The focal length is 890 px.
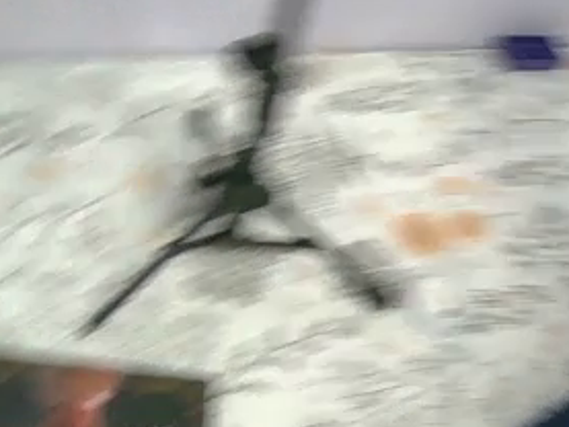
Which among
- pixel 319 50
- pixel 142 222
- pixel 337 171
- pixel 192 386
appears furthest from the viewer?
pixel 319 50

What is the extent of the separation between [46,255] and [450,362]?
0.852 feet

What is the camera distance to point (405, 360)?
0.566 meters

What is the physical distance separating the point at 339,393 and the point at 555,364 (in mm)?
162

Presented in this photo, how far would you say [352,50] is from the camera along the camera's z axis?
2.425ft

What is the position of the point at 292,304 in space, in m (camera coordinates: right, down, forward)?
(0.006, 0.060, 0.575)

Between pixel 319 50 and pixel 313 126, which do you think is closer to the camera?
pixel 313 126

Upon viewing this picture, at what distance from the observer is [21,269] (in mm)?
550

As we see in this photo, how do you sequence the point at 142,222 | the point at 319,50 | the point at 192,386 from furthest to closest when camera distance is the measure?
the point at 319,50, the point at 142,222, the point at 192,386

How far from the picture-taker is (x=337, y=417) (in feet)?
1.739

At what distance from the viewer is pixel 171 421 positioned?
499mm

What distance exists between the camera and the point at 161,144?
24.95 inches

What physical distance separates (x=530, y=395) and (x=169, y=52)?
1.179ft

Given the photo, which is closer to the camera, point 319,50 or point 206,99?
point 206,99

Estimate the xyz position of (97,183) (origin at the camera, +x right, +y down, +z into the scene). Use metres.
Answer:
(-0.116, -0.017, 0.600)

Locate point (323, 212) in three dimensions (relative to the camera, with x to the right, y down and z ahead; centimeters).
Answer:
(2.9, 0.0, 62.8)

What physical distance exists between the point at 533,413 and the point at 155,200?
0.285 m

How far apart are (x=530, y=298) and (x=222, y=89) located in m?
0.272

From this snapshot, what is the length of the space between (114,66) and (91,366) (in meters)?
0.245

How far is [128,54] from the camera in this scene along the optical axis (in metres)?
0.677

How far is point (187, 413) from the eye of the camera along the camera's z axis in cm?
50.5

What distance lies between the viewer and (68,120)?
629mm

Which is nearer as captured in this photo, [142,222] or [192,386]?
[192,386]
